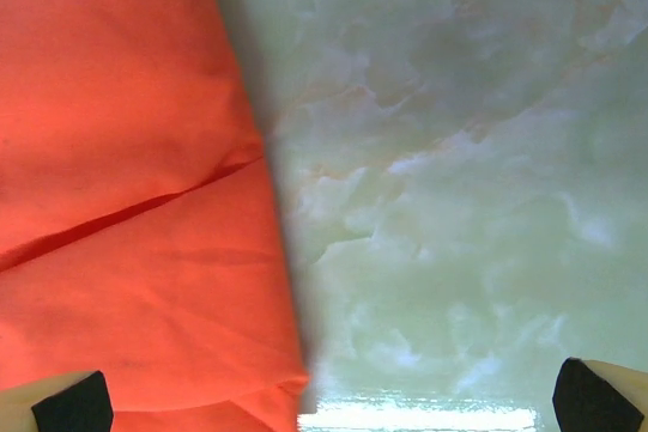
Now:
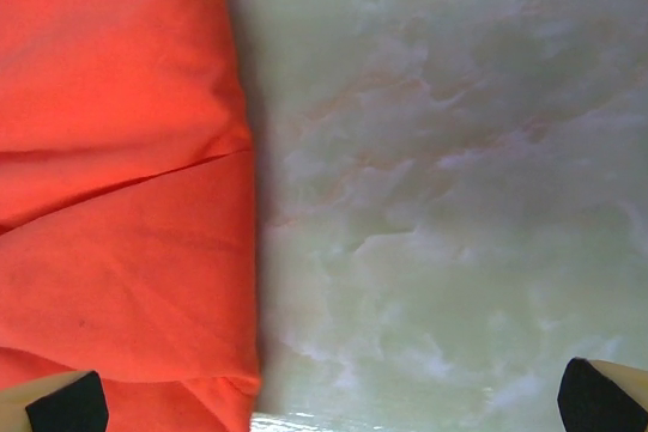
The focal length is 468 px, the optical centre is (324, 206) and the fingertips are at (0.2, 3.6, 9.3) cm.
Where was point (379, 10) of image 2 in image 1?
[316, 17]
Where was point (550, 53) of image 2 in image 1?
[485, 54]
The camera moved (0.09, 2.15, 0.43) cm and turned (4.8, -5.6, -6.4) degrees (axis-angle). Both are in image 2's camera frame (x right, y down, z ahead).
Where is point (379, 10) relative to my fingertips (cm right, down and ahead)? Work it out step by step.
Same point in image 1: (316, 17)
Lens distortion: small
Corrected for the turn = (316, 17) rotated by (-4.8, 5.6, 6.4) degrees = (380, 63)
Shift in y = 63 - 10 = 53 px
Pixels from centre = 63 - 206 = -143 px
Depth = (focal length * move down - pixels from centre * move ahead) / shift = (468 * 2.15 - (-143) * 0.43) / 53 = (1006.2 - (-61.49)) / 53 = 1067.69 / 53 = 20.1 cm
Right of the camera = (x - centre x) * depth / focal length = (379 - 324) * 20.1 / 468 = 2.4 cm
Down from the camera = (y - centre y) * depth / focal length = (10 - 206) * 20.1 / 468 = -8.4 cm
From the fingertips = (right, down, depth) - fingertips = (2.4, -8.4, 20.1) - (0.2, 3.6, 9.3) = (2.2, -12.0, 10.8) cm
Between the fingers? no
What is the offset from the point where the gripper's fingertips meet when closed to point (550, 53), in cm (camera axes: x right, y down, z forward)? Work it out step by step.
Same point in image 1: (485, 54)
Lens distortion: small
Corrected for the turn = (485, 54) rotated by (-4.8, 5.6, 6.4) degrees = (548, 113)
Shift in y = 113 - 53 = 60 px
Pixels from centre = 113 - 206 = -93 px
Depth = (focal length * move down - pixels from centre * move ahead) / shift = (468 * 2.15 - (-93) * 0.43) / 60 = (1006.2 - (-39.99)) / 60 = 1046.19 / 60 = 17.4 cm
Right of the camera = (x - centre x) * depth / focal length = (550 - 324) * 17.4 / 468 = 8.4 cm
Down from the camera = (y - centre y) * depth / focal length = (53 - 206) * 17.4 / 468 = -5.7 cm
From the fingertips = (right, down, depth) - fingertips = (8.4, -5.7, 17.4) - (0.2, 3.6, 9.3) = (8.2, -9.3, 8.1) cm
Between the fingers? no
